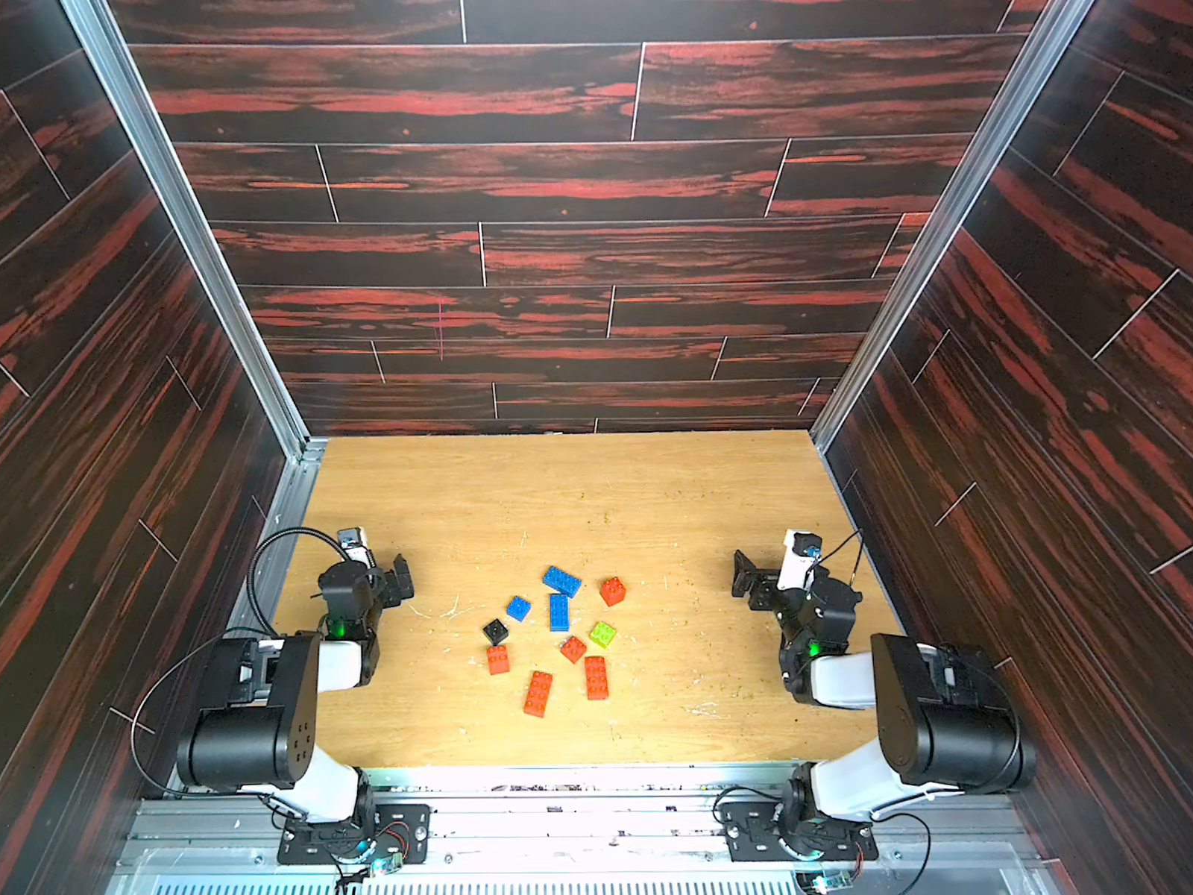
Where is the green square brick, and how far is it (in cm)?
(602, 633), 92.6 cm
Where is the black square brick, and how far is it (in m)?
(495, 630), 0.924 m
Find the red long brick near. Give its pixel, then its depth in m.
(534, 703), 0.853 m
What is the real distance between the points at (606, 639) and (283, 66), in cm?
94.4
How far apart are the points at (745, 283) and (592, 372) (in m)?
0.318
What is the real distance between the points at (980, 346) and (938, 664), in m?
0.545
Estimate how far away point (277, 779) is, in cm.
45.5
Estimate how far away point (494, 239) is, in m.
0.890
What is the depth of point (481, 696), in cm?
87.8
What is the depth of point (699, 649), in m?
0.926
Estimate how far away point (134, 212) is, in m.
0.768
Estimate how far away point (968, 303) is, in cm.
83.5
